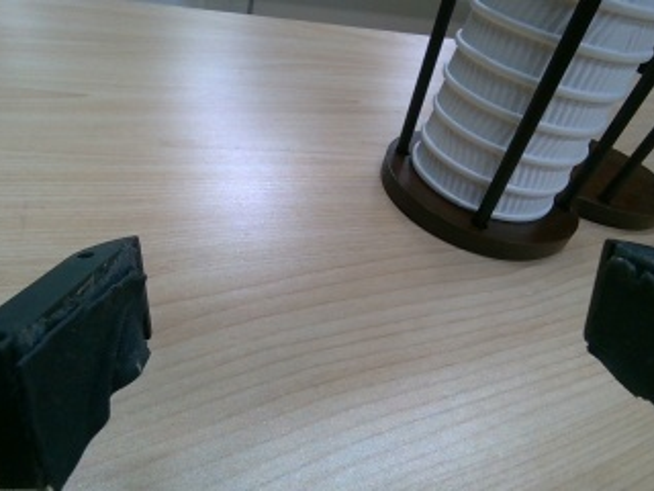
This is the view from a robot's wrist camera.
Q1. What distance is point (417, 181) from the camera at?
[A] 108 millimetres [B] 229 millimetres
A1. [B]

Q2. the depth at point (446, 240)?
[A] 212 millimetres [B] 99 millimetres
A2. [A]

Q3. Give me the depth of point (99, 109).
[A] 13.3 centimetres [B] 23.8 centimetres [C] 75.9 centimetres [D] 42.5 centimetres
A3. [B]

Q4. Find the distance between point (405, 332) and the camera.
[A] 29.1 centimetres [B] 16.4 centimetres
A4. [B]

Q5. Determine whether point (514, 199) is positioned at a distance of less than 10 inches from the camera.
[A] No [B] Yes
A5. [B]

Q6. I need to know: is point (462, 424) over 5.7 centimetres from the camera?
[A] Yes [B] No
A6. [A]

